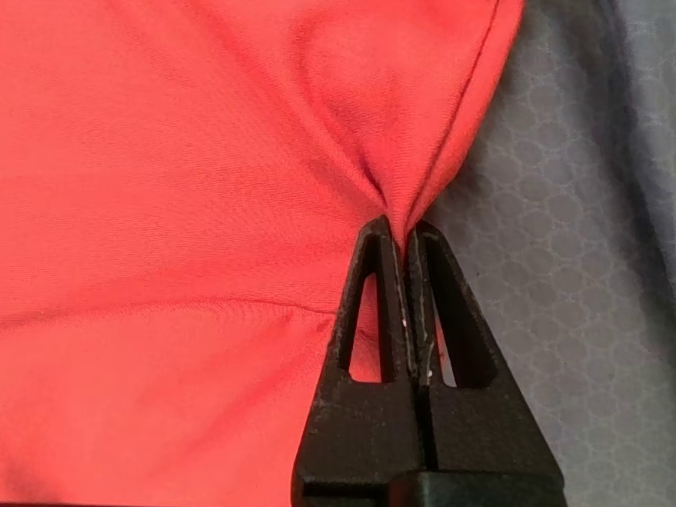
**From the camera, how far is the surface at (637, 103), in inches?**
Around 4.1 in

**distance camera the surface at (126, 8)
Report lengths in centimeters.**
Around 12.4 cm

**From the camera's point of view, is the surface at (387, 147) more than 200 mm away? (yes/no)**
No

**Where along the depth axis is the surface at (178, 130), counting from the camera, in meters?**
Around 0.127 m

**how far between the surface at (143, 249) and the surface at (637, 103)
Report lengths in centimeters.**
Around 12.3 cm

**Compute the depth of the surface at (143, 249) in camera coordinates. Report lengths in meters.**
Around 0.132 m

